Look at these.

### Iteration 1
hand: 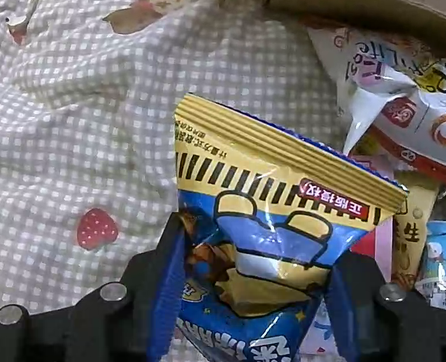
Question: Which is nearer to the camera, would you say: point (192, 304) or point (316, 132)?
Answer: point (192, 304)

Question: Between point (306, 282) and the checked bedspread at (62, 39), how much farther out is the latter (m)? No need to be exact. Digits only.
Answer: 0.10

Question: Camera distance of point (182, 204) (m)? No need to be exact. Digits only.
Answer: 0.11


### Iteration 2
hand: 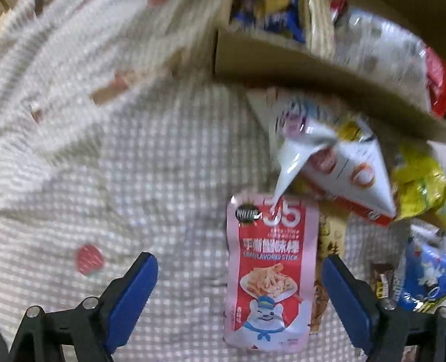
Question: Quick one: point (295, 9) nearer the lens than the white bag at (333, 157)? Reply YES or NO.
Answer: NO

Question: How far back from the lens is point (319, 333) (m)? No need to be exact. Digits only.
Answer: 0.14


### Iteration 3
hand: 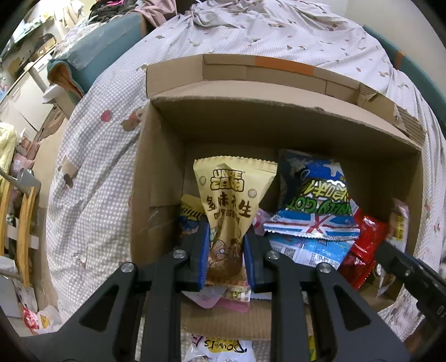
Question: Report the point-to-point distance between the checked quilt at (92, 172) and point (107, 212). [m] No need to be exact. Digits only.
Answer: 0.09

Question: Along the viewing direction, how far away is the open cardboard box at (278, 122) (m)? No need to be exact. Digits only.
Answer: 0.13

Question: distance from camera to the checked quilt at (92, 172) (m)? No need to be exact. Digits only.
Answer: 0.24

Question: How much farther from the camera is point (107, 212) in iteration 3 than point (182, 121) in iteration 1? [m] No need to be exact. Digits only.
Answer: 0.10


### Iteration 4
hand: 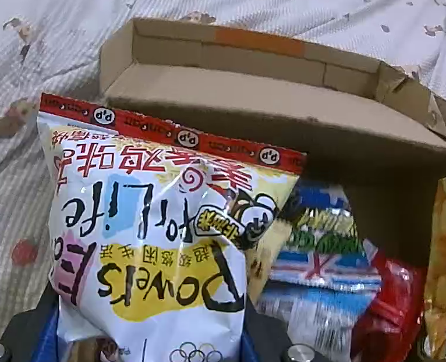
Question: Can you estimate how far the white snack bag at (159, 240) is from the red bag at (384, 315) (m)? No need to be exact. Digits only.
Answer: 0.23

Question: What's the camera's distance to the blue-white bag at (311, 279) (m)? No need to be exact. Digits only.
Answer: 0.23

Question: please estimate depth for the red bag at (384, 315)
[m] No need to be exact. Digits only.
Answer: 0.24


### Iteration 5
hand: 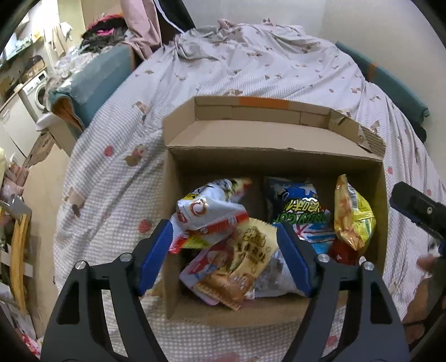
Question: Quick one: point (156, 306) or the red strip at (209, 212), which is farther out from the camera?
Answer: point (156, 306)

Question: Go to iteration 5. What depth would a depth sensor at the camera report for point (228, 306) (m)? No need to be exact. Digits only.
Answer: 0.16

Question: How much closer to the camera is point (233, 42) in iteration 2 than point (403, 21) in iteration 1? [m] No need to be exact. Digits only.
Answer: 0.05

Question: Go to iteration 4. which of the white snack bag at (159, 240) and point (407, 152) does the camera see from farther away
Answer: point (407, 152)

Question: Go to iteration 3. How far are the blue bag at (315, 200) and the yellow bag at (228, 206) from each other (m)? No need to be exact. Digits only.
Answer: 0.08

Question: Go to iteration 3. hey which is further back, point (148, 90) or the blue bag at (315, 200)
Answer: blue bag at (315, 200)

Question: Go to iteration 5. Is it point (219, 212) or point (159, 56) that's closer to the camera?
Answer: point (219, 212)

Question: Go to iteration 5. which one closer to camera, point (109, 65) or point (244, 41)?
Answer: point (109, 65)

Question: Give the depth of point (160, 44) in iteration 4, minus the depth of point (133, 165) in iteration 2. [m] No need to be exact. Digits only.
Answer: 0.20

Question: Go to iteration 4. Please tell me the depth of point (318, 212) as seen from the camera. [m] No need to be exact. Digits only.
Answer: 0.24

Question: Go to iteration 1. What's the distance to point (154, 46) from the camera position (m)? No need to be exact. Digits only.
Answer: 0.18

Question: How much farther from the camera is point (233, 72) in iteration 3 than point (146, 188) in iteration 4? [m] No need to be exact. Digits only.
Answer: 0.14

